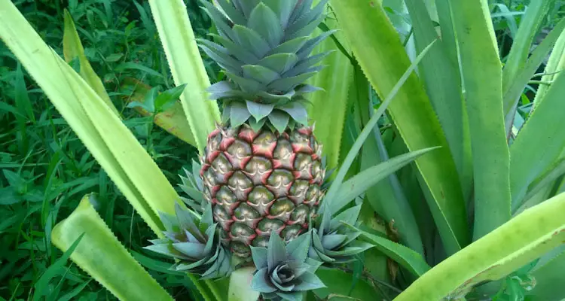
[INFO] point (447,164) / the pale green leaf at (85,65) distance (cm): 41.7
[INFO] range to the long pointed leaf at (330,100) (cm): 67.6
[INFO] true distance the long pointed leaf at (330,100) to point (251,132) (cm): 13.9
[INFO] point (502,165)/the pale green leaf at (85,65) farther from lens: pale green leaf at (85,65)
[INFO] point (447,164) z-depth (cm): 64.1
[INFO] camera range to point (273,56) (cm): 54.6
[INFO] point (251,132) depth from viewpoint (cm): 56.2
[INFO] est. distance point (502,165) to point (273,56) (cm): 21.3
